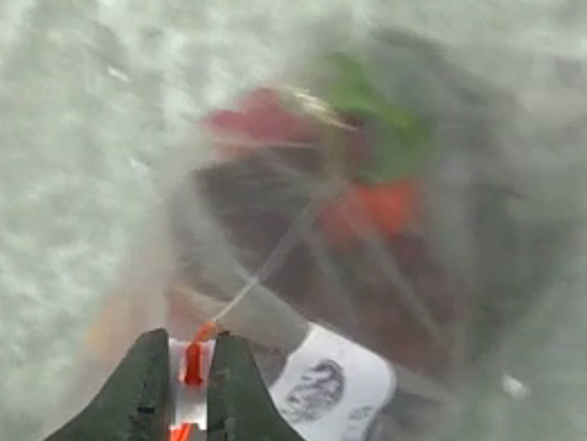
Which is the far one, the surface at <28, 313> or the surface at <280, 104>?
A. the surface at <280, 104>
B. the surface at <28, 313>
B
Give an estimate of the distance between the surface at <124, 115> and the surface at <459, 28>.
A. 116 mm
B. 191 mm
B
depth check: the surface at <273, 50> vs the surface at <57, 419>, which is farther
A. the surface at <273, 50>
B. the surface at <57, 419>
B
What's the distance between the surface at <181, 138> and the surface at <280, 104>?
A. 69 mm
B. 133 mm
A
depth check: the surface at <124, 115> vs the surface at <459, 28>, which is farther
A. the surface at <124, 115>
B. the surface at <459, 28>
A
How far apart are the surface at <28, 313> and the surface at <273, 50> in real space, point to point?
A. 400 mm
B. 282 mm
B
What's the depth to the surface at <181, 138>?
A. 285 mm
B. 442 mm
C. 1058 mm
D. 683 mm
B
